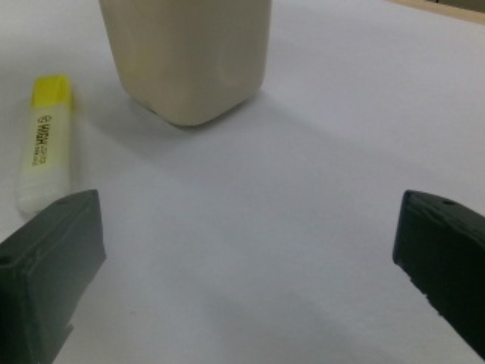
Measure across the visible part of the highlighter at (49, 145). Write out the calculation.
True span: about 2.5 cm
Opposite edges: (22, 145), (69, 146)
Span in pixels = sqrt((69 - 22)^2 + (146 - 145)^2) = 47 px
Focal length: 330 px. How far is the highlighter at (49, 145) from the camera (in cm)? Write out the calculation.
Distance from the camera = focal length * true span / span in pixels = 330 * 2.5 / 47 = 17.6 cm
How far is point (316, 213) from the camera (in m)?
0.160
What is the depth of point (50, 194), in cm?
15.8
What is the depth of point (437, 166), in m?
0.180
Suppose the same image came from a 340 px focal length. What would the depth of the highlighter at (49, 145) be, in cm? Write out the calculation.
Distance from the camera = focal length * true span / span in pixels = 340 * 2.5 / 47 = 18.1 cm
